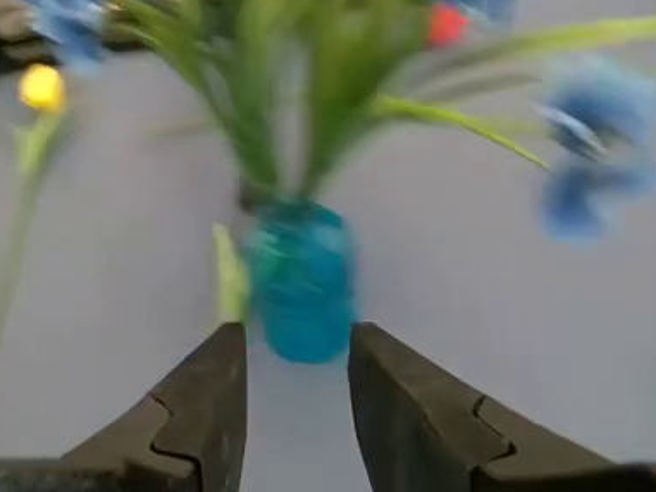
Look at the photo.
| the surface at (448,276) observed depth (centimeters) | 39.5 |
| estimated 3D distance, the surface at (338,224) to the surface at (138,379) (centimeters) | 16.9 |
| measured depth of the surface at (338,224) (centimeters) | 31.3 |
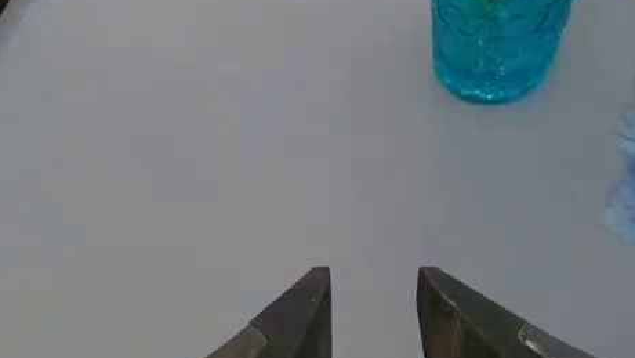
| the surface at (570,306) observed depth (centimeters) | 20.2 |
| estimated 3D distance, the surface at (32,42) to the surface at (406,109) (centimeters) | 30.0 |
| measured depth of the surface at (631,50) (centimeters) | 23.9 |
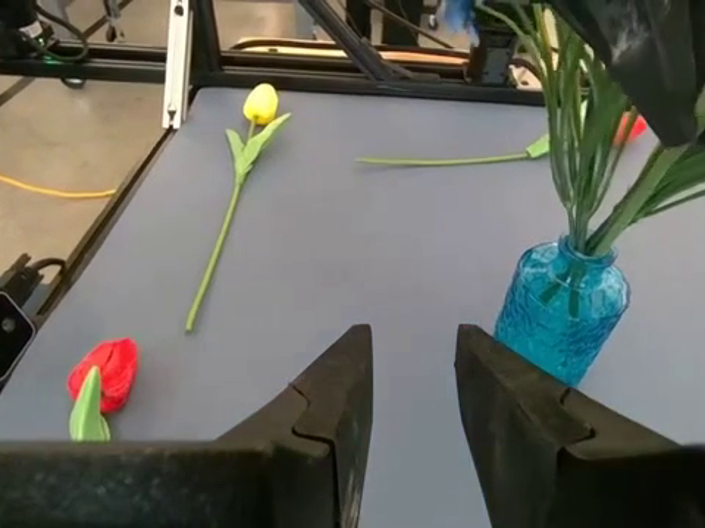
| the surface at (84,429) observed depth (centimeters) | 24.7 |
| estimated 3D distance, the surface at (677,412) to the surface at (84,429) (centimeters) | 35.1 |
| measured depth of the surface at (5,264) (centimeters) | 160.3 |
